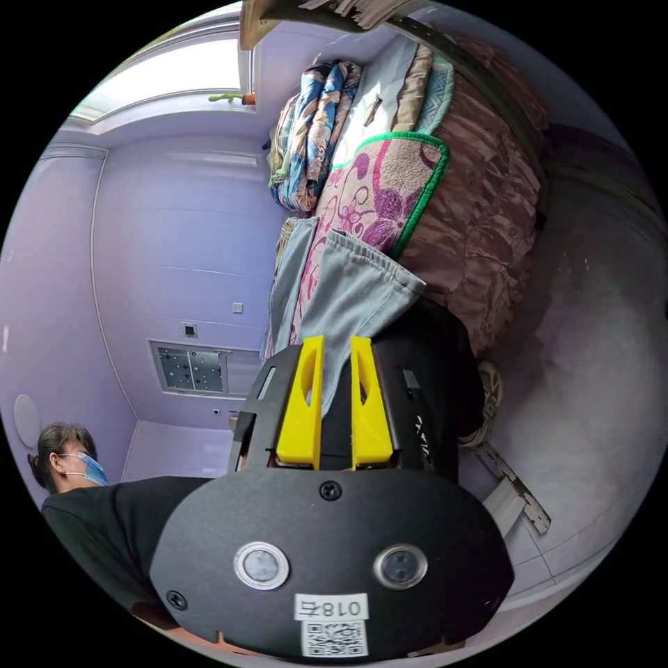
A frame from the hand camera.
The distance from the camera to point 245,298 exceeds that to point 423,247 by 150.9 centimetres.
The distance from the camera to point 176,456 exceeds that to the bed at 481,230 by 172.1 centimetres.
The distance from the camera to point 498,425 exceeds that to point 298,426 by 36.8 centimetres.
